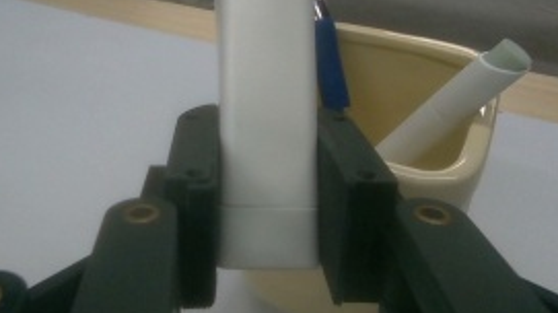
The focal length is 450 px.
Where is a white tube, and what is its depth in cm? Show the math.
Position in the image: (501, 64)
Endpoints: (441, 88), (465, 119)
Size in pixels = sqrt((465 - 441)**2 + (119 - 88)**2) = 39 px
Real size ~ 1.2 cm
Depth = focal length * real size / size in pixels = 450 * 1.2 / 39 = 13.8 cm
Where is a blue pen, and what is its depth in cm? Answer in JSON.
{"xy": [330, 73], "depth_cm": 18.7}
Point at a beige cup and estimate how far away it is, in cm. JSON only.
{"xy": [400, 64], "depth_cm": 18.8}
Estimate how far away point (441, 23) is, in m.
1.785
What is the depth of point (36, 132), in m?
0.335
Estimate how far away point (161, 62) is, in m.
0.399
